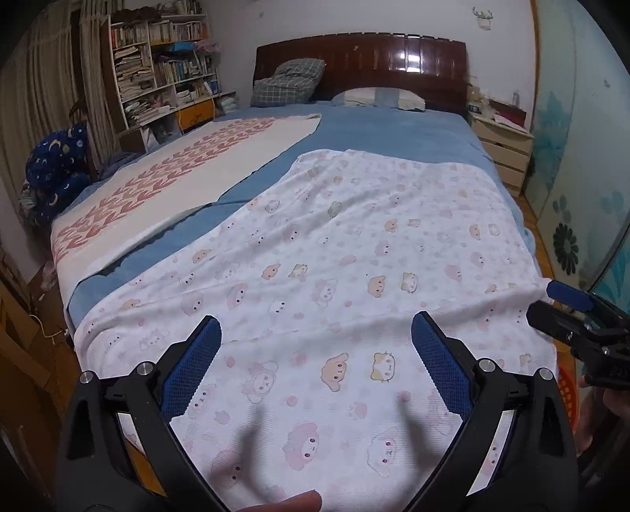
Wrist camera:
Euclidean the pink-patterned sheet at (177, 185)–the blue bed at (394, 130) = 82.3 cm.
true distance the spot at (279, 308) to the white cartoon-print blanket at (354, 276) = 10.3 cm.
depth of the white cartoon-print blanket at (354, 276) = 30.7 cm.
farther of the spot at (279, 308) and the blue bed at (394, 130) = The blue bed at (394, 130).
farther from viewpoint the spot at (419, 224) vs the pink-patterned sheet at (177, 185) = The pink-patterned sheet at (177, 185).
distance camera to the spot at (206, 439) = 13.4 cm.
